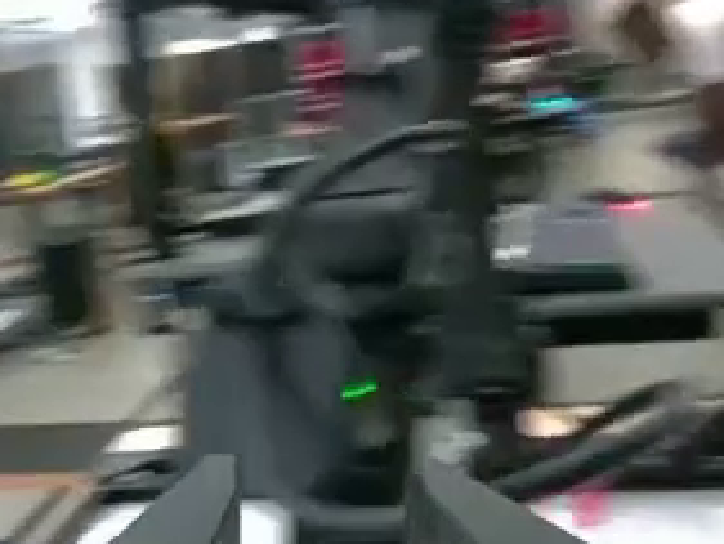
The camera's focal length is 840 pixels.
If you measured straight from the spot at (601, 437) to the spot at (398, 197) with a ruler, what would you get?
~46.5 centimeters
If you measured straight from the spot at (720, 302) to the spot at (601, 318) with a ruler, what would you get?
~12.4 centimeters
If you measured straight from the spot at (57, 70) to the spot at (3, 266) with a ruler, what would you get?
~127.5 centimeters
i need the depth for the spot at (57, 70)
~492.7 centimeters
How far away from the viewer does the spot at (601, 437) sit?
~73.6 centimeters
